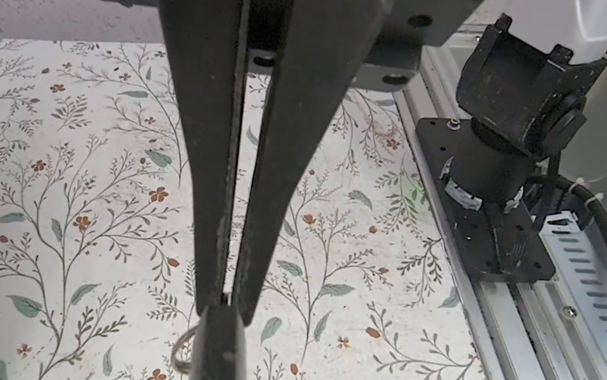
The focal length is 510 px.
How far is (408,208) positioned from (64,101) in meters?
0.380

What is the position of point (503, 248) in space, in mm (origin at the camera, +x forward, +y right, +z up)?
(461, 162, -49)

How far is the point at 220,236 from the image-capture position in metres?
0.119

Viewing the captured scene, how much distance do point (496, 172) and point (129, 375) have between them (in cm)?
34.4

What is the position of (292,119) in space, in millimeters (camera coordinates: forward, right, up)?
(115, -4, 14)

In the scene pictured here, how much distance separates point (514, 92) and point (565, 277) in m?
0.158

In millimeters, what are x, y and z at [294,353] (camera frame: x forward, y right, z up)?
(373, -10, -115)

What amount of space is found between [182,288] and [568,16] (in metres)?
0.324

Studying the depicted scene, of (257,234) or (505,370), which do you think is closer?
(257,234)

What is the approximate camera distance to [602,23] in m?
0.391

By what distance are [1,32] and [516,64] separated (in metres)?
0.645

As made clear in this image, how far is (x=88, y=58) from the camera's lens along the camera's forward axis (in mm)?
606

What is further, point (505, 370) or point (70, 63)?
point (70, 63)

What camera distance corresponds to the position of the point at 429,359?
0.390 meters

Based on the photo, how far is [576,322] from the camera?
43.5cm

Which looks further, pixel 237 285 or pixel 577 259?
pixel 577 259

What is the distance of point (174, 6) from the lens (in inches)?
4.33

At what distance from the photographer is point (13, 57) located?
1.941ft

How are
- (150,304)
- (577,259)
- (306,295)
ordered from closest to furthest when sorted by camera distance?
(150,304)
(306,295)
(577,259)

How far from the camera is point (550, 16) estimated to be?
39.7 centimetres

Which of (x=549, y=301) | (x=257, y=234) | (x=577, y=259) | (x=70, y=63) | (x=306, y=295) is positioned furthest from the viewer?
(x=70, y=63)

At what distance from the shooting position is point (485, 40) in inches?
16.87
